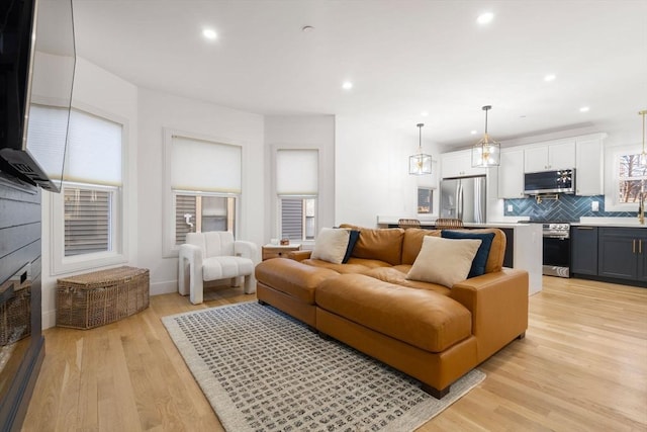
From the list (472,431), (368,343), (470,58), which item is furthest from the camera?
(470,58)

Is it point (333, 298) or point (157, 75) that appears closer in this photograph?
point (333, 298)

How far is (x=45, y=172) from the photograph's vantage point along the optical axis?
52.7 inches

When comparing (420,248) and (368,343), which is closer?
(368,343)

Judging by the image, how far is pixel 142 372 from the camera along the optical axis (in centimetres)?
202

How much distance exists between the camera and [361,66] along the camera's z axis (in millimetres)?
3205

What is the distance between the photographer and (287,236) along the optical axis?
493 centimetres

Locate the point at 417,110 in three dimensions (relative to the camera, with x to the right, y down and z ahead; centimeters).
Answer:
(143, -161, 461)

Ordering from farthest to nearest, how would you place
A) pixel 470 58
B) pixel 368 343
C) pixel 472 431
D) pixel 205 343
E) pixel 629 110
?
pixel 629 110
pixel 470 58
pixel 205 343
pixel 368 343
pixel 472 431

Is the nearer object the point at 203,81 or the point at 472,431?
the point at 472,431

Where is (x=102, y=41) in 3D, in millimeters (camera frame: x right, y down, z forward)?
(-2001, -1575, 2730)

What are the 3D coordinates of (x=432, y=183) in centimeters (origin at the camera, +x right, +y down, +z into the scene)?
(239, -71, 662)

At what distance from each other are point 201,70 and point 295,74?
1024mm

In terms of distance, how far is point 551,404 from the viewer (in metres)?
1.68

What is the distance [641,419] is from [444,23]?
2.86 metres

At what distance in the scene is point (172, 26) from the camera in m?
2.52

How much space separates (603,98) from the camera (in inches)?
157

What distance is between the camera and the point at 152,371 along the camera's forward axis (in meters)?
2.04

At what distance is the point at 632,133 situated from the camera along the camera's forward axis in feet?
16.3

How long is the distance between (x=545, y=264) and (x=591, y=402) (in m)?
4.14

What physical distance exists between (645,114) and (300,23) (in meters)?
5.44

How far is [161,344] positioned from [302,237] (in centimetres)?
280

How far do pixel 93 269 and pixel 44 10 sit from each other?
9.73ft
